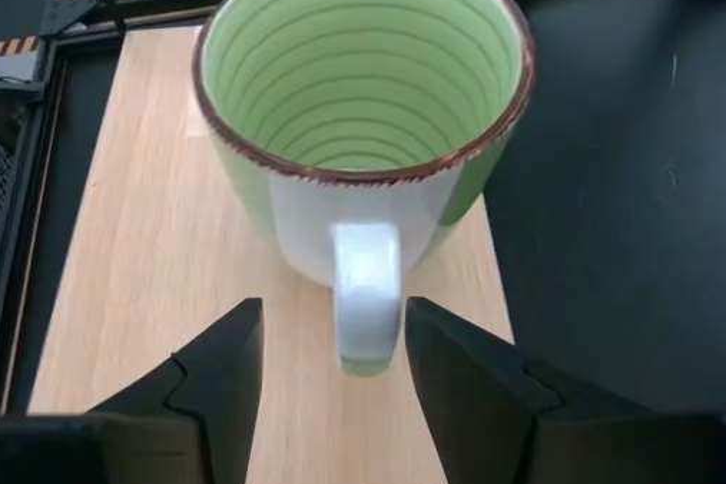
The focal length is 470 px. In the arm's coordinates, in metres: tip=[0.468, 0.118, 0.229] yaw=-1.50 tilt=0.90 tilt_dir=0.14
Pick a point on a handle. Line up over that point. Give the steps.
Handle: at (365, 241)
Going straight down, the gripper lands at: (337, 321)
Gap right in the picture ~ 0.007 m
Gap up in the picture ~ 0.015 m
Picture right, in the arm's axes = (cos(yaw), sin(yaw)) = (cos(-1.50), sin(-1.50)) = (0.071, -0.997)
Picture up, in the arm's axes = (-sin(yaw), cos(yaw)) = (0.997, 0.071)
Move = gap right * picture right + gap up * picture up = 0.007 * (0.071, -0.997) + 0.015 * (0.997, 0.071) = (0.015, -0.006) m
Goal = tip + move = (0.468, 0.118) + (0.015, -0.006) = (0.483, 0.112) m
Distance to move = sqrt(0.015**2 + (-0.006)**2) = 0.016 m
Already lined up (within 0.02 m)? 0.016 < 0.02, so yes
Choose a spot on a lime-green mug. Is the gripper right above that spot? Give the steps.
Lime-green mug: at (363, 73)
Going straight down, the gripper lands at: (337, 321)
Gap right in the picture ~ 0.013 m
Gap up in the picture ~ 0.090 m
Picture right, in the arm's axes = (cos(yaw), sin(yaw)) = (cos(-1.50), sin(-1.50)) = (0.071, -0.997)
Picture up, in the arm's axes = (-sin(yaw), cos(yaw)) = (0.997, 0.071)
Move = gap right * picture right + gap up * picture up = 0.013 * (0.071, -0.997) + 0.090 * (0.997, 0.071) = (0.091, -0.007) m
Goal = tip + move = (0.468, 0.118) + (0.091, -0.007) = (0.559, 0.111) m
Distance to move = sqrt(0.091**2 + (-0.007)**2) = 0.091 m
Lined up (within 0.02 m)? 0.091 >= 0.02, so no
